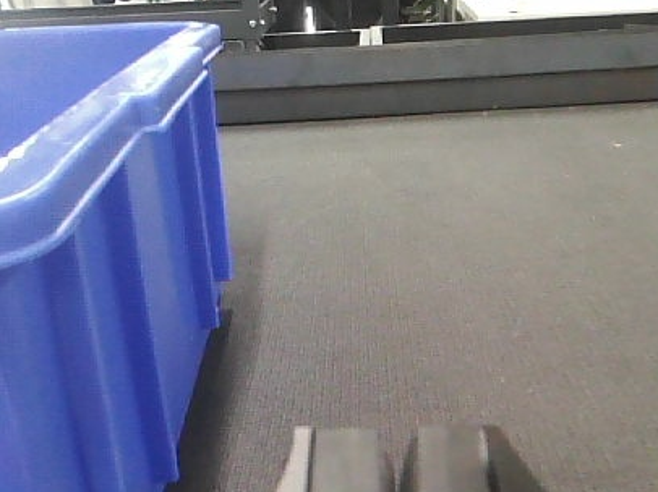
Now determine: the spot at (70, 62) or the spot at (107, 305), which is farther from the camera?

spot at (70, 62)

What's the distance from my viewpoint to the spot at (88, 382) in centimeters? Leave out the unit.

23.1

Please report the distance between the lens and the spot at (621, 230). Use centimeters. Leave out the unit.

57.5

I'd like the distance from the camera to the spot at (94, 366). Use centimeters. Leave out the unit.

23.1

Check which of the spot at (640, 177) and the spot at (187, 387) is farther from the camera.

spot at (640, 177)

